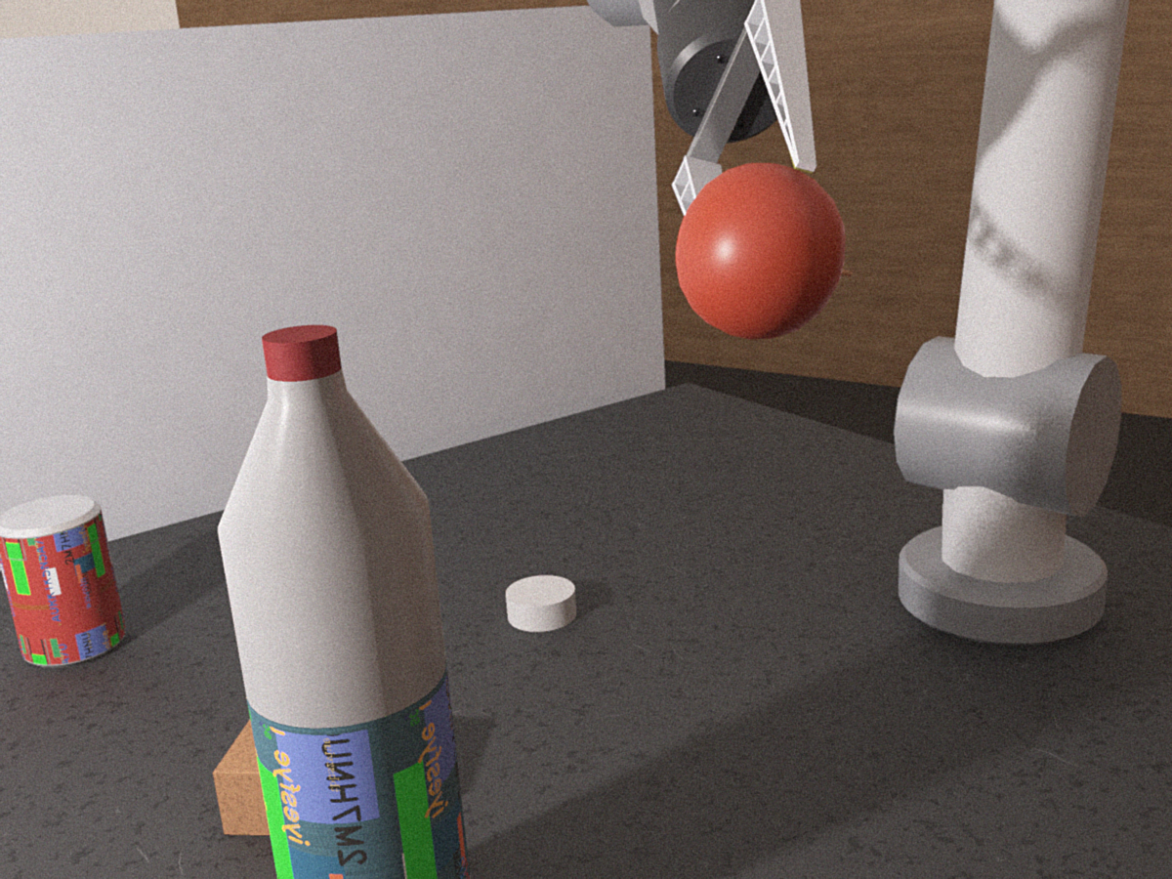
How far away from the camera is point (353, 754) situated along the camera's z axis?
1.664ft

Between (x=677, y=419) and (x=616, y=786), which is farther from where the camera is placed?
(x=677, y=419)

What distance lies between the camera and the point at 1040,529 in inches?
33.09

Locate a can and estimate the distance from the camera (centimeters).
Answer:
(61, 580), 87.1 centimeters

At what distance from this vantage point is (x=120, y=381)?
3.781 ft

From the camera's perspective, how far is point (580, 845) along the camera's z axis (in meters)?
0.66

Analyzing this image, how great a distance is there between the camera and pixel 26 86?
1.05 meters

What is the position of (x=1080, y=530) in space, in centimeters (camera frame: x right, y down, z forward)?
(41.0, 7.6, 101.0)

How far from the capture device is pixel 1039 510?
83.5 centimetres

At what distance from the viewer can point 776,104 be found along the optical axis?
0.57 m

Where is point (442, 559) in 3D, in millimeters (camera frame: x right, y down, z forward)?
(-122, 102, 1036)

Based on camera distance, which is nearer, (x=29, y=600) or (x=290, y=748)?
(x=290, y=748)

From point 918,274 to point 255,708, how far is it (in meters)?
3.85

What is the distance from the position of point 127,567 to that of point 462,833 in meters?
0.60

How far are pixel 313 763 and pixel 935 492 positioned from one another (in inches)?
29.24

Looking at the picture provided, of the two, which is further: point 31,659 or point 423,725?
point 31,659

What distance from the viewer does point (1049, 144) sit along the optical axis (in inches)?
30.84

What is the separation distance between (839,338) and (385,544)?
3.98 metres
